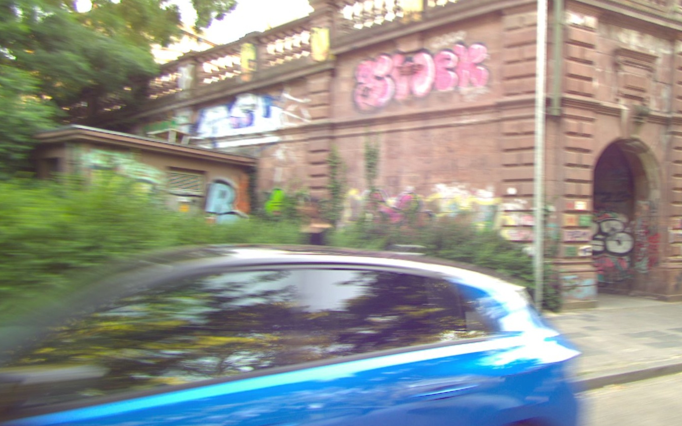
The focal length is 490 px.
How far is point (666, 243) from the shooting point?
10.9m

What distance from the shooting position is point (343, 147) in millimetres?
12679

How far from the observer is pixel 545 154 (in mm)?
9836

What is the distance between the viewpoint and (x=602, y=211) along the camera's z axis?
12.3 m

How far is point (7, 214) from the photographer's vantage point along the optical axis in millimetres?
6603

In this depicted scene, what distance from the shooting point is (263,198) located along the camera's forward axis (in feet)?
46.5

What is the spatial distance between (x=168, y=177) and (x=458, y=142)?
715 cm

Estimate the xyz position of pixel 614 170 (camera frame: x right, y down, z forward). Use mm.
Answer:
(7182, -1104, 12204)

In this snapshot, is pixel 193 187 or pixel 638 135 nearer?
pixel 638 135

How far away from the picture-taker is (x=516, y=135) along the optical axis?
9.97 m

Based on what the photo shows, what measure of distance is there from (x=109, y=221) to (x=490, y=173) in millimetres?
7274

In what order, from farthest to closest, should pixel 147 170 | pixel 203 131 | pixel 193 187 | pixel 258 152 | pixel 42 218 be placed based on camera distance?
pixel 203 131, pixel 258 152, pixel 193 187, pixel 147 170, pixel 42 218

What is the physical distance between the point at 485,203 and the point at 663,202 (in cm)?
453

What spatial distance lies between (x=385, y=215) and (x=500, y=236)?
2.94m

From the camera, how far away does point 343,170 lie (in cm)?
1266

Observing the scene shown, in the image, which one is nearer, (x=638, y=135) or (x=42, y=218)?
(x=42, y=218)

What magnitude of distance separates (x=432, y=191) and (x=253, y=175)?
5.66 metres

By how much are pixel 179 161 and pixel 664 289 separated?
12.2 meters

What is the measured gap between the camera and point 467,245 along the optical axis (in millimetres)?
9611

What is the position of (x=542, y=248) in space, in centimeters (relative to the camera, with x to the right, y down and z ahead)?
(423, 71, 983)

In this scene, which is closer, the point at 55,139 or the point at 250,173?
the point at 55,139

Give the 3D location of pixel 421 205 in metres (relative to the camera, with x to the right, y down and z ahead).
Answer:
(1.93, -0.17, 11.44)

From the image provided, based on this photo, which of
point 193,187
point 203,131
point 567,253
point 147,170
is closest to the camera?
point 567,253
